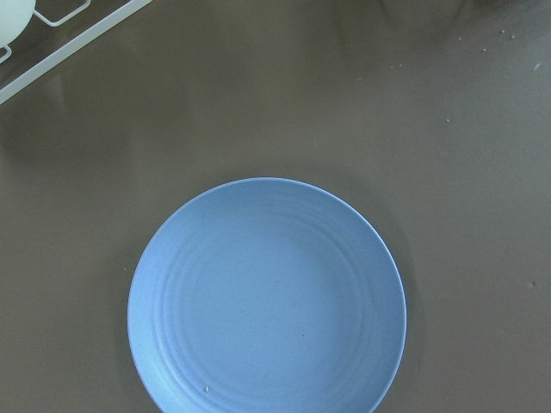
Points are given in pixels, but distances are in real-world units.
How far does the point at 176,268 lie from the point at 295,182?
0.414 ft

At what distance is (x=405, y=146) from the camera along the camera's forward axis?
35.9 cm

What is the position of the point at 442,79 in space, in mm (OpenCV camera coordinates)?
(152, -118, 364)

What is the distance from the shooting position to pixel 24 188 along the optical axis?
36.3cm

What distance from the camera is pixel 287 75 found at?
0.367 meters

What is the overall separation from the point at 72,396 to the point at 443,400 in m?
0.319

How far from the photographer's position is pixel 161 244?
0.334 metres

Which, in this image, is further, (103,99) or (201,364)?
(103,99)

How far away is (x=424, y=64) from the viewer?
36.5 centimetres

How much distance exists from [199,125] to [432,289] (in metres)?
0.253

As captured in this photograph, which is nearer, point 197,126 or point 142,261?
point 142,261

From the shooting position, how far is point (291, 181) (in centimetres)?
34.0

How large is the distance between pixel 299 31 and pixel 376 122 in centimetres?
11.1

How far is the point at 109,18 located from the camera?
37.0 cm

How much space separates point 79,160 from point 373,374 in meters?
0.317

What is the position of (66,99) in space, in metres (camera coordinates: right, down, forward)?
(-0.194, -0.101, 0.370)

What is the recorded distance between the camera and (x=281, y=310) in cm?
34.6

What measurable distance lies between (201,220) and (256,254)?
0.055 metres

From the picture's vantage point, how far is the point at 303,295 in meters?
0.347

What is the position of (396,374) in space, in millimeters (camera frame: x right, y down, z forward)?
(103, 142, 342)

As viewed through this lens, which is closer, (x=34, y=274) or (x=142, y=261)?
(x=142, y=261)
